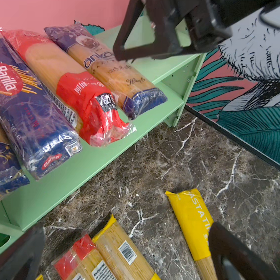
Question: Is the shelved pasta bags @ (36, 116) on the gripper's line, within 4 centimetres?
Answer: no

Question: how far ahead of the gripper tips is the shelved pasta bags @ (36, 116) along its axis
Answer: 12.2 centimetres

